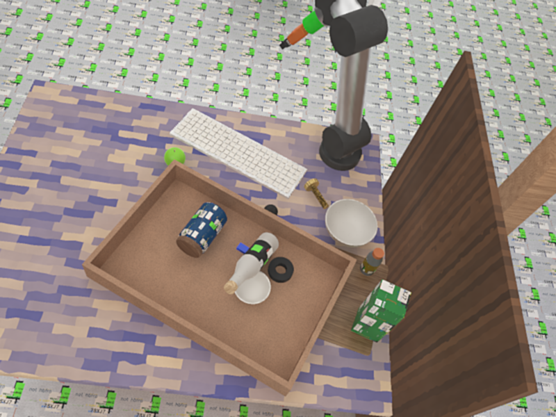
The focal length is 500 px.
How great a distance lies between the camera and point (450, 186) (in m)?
1.405

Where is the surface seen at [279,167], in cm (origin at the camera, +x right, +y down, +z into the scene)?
(0.5, -12.8, 158.5)

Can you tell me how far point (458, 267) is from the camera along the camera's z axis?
1.287m

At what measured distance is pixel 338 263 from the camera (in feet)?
4.658

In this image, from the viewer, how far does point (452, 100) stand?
1.470 m

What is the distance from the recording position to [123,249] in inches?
54.12

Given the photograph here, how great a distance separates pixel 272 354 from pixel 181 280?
0.312 meters

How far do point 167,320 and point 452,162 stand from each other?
0.880 metres

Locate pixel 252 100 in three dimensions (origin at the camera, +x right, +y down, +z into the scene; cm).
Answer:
(-13.9, -59.2, 275.4)

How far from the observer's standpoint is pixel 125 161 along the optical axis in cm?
152.9

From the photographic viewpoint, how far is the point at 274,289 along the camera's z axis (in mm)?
1382

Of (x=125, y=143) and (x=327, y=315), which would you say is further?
(x=125, y=143)

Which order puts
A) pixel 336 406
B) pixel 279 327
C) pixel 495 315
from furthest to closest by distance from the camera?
pixel 279 327 → pixel 336 406 → pixel 495 315

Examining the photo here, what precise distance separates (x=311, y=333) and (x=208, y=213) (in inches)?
16.78

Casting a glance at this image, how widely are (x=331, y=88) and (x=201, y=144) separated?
59.07 inches

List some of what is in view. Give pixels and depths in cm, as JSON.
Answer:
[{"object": "bolt", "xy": [315, 191], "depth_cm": 154.2}, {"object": "keyboard", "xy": [239, 153], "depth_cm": 159.1}, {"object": "box", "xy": [381, 311], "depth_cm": 120.0}, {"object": "bowl", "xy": [351, 223], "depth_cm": 153.3}]

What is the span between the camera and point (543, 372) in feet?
7.159

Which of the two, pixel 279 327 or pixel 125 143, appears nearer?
pixel 279 327
